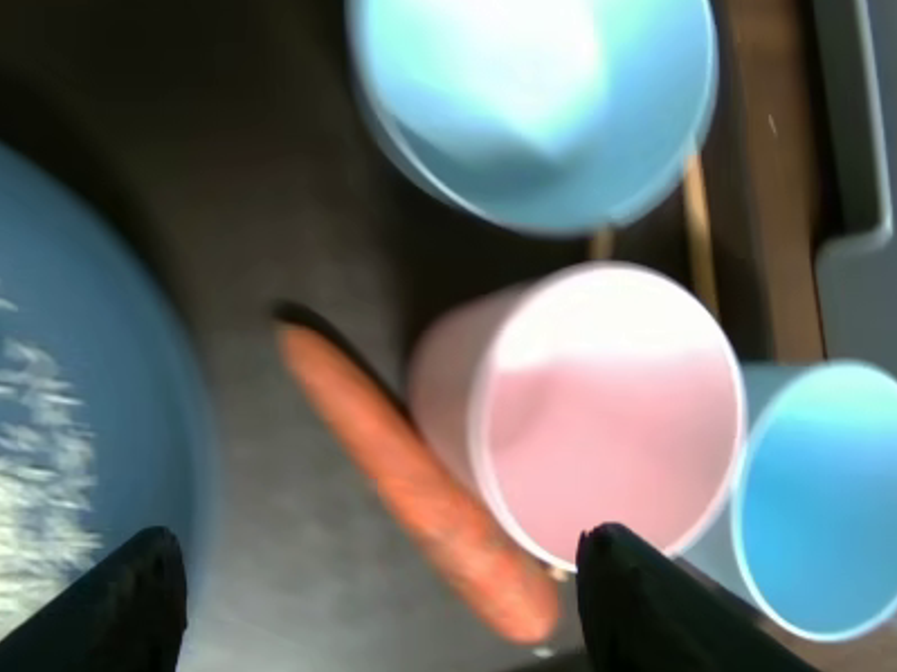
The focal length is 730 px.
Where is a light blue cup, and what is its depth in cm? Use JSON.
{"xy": [819, 540], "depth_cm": 22.5}
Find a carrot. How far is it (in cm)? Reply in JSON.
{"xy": [479, 560], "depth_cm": 23.2}
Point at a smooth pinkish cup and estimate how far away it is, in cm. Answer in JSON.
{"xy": [574, 378], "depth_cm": 23.9}
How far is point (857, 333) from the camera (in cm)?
29.2
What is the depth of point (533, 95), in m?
0.261
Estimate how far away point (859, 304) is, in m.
0.289
